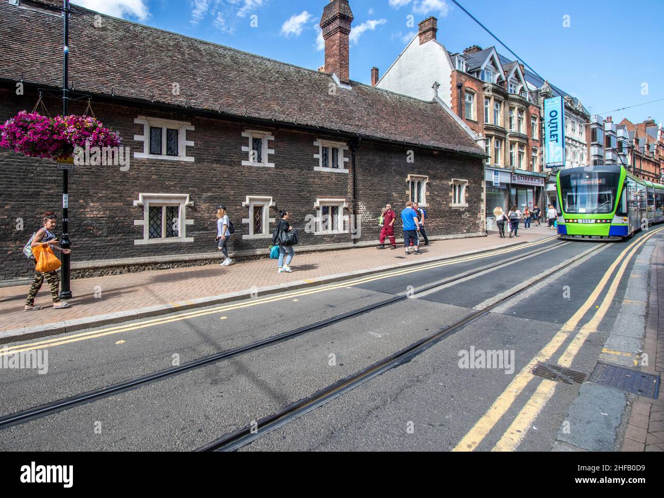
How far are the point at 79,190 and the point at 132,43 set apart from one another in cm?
658

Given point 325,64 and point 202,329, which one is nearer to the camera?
point 202,329

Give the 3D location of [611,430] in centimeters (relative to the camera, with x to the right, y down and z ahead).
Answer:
(230, 149, 295)

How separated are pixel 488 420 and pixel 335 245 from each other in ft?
42.3

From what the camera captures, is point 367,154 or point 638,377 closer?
point 638,377

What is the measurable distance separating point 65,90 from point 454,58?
28064mm

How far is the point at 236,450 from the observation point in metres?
2.80

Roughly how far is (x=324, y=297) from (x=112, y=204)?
7603mm

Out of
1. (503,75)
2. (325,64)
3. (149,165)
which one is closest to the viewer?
(149,165)

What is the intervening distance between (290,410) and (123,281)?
8.36 m

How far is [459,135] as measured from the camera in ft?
75.5

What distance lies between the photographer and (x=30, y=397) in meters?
3.70

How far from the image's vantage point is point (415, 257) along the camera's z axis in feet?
44.1

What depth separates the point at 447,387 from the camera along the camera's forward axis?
3.72m

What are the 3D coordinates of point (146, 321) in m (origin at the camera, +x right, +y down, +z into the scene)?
(-3.30, 1.28, 6.39)

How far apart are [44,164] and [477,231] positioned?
21413mm

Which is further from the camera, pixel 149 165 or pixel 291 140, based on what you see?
pixel 291 140

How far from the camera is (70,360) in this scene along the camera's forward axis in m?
4.68

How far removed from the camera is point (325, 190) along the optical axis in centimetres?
1556

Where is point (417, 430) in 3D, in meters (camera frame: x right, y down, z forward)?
(0.72, 1.51, 2.99)

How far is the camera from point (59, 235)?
10.3 metres

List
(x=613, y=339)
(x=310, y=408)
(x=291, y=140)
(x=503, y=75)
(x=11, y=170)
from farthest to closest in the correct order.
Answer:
(x=503, y=75) > (x=291, y=140) > (x=11, y=170) > (x=613, y=339) > (x=310, y=408)
